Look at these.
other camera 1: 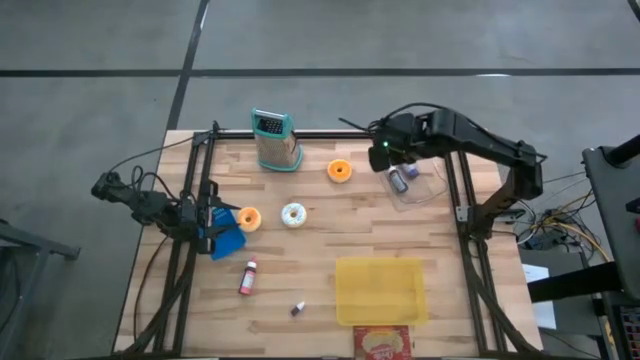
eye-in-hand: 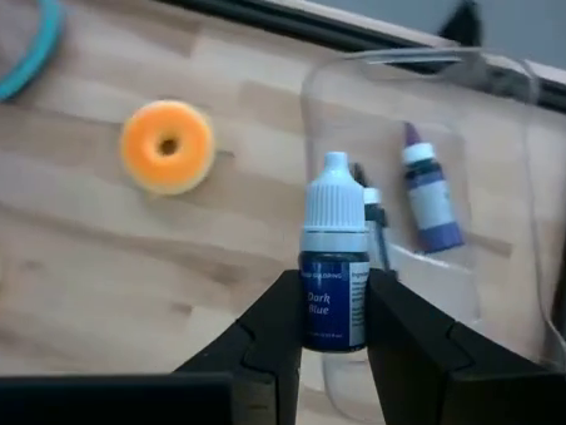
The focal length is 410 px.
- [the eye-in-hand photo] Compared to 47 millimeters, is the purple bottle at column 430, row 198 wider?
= no
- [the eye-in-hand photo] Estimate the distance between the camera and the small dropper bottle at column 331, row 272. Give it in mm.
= 95
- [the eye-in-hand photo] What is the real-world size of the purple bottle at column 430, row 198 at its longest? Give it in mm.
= 120
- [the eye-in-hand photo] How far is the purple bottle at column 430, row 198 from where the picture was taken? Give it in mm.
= 356
